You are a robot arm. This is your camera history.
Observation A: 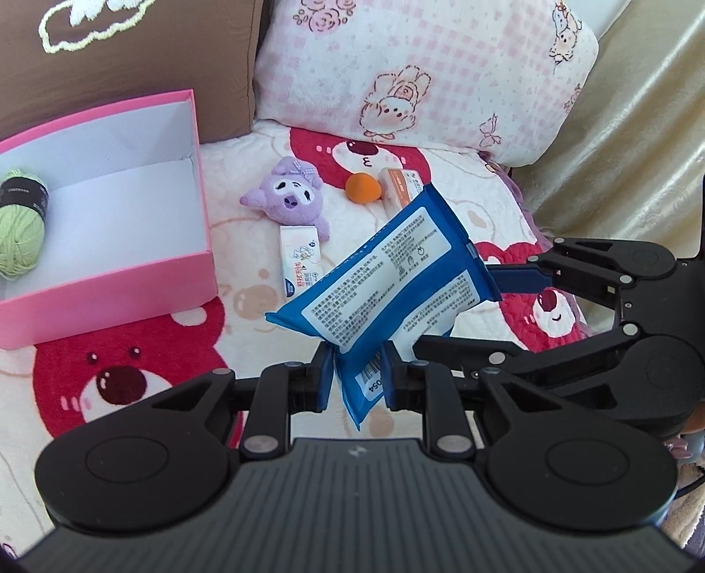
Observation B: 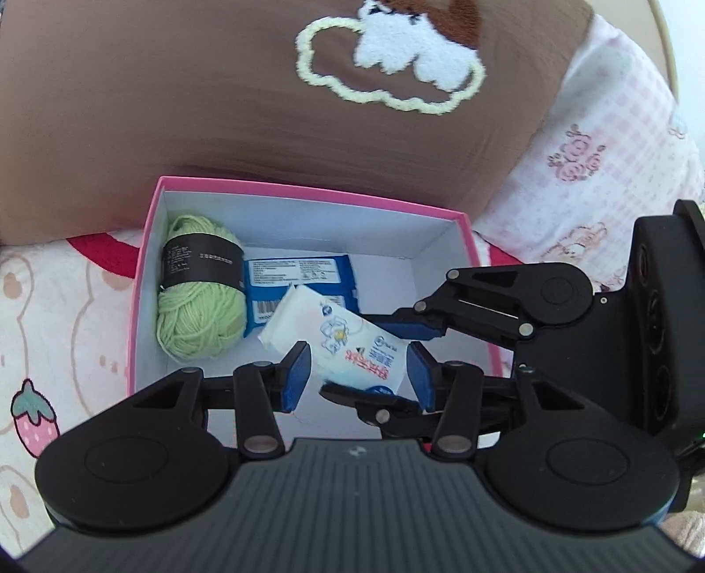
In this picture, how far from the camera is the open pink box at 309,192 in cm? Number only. 25.8
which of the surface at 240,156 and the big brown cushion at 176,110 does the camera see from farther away surface at 240,156
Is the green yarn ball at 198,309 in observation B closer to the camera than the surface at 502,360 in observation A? No.
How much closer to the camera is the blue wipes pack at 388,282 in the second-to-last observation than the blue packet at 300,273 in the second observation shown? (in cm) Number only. 15.7
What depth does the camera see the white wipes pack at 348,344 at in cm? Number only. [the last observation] 17.9
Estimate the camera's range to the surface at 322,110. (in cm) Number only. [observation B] 23.4
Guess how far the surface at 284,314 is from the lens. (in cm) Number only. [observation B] 17.5
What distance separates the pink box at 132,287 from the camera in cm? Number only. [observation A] 21.6
